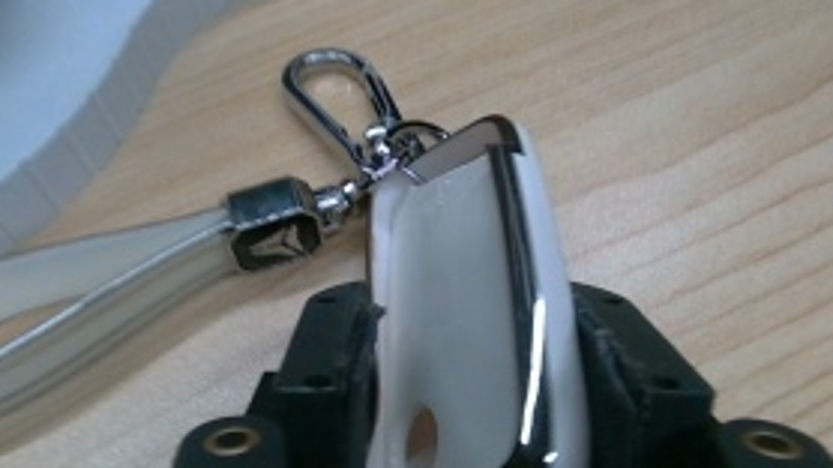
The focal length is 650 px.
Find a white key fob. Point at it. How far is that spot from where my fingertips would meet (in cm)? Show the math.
Where the fingertips would meet: pixel (454, 343), depth ≈ 11.4 cm
White key fob: pixel (480, 439), depth ≈ 7.8 cm
Forward = object depth − fingertip depth = 7.8 − 11.4 = -3.6 cm
Right of the fingertips ≈ 0.0 cm
Down from the fingertips ≈ 0.9 cm
Distance = √(forward² + right² + down²) = √((-3.6)² + 0.0² + 0.9²) = 3.7 cm
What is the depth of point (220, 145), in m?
0.145
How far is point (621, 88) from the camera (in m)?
0.154
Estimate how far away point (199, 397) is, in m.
0.118
